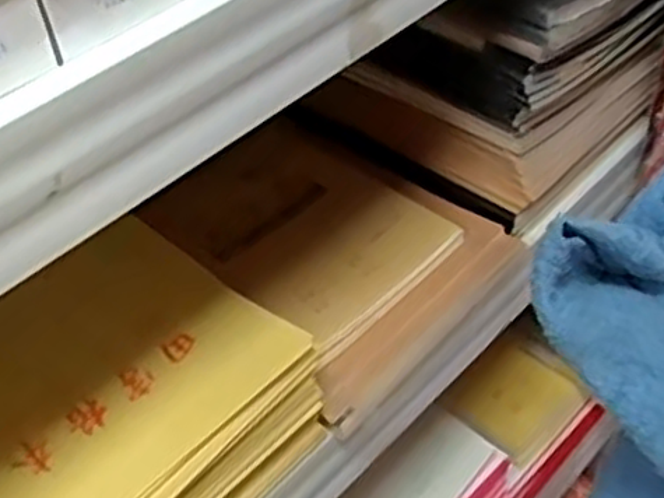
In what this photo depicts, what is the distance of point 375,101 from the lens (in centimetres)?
66.5

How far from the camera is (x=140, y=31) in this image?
1.065 feet

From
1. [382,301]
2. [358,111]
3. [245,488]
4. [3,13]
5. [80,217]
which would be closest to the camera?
[3,13]

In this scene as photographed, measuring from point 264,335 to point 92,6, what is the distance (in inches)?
9.43

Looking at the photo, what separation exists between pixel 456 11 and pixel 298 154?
18.4cm

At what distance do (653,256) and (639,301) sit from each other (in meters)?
0.023

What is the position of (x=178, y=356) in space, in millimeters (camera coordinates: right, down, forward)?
(-83, 57, 501)

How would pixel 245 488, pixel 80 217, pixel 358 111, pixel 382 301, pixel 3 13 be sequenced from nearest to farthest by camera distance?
pixel 3 13, pixel 80 217, pixel 245 488, pixel 382 301, pixel 358 111

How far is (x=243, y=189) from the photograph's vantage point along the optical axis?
2.113 feet

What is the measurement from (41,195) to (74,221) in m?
0.018

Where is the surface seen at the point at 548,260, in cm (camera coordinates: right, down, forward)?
(7.2, 0.4, 29.6)

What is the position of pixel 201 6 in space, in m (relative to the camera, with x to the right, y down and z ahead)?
(-0.049, -0.091, 0.334)

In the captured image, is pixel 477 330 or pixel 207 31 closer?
pixel 207 31

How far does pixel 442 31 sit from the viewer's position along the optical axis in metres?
0.569

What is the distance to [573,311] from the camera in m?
0.308

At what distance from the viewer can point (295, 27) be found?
0.363 metres

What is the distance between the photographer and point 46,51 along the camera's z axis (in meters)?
0.310

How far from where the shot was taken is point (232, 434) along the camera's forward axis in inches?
18.91

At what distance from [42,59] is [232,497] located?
10.85 inches

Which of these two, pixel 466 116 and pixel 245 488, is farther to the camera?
pixel 466 116

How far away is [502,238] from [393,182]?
0.301 feet

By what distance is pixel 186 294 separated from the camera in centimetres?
52.3

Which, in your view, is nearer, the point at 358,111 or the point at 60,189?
the point at 60,189
